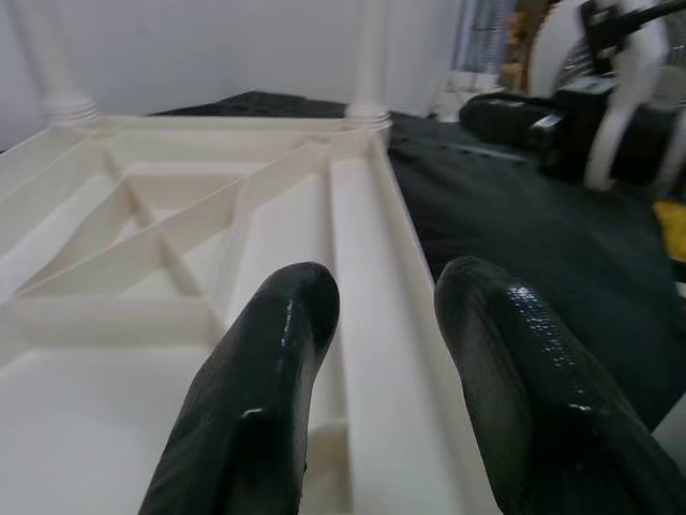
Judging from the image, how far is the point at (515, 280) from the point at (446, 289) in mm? around 16 millimetres
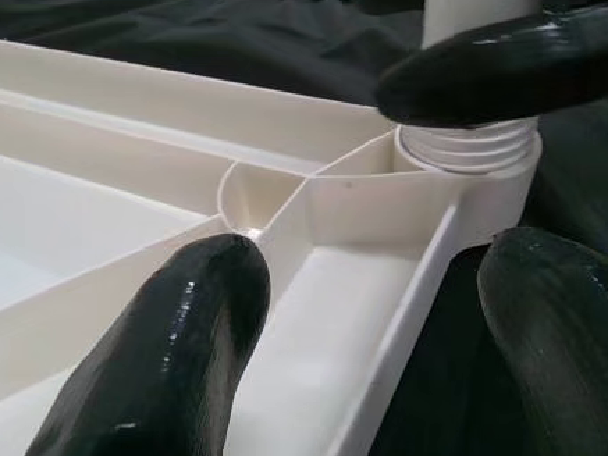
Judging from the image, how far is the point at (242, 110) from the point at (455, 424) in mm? around 161 millimetres
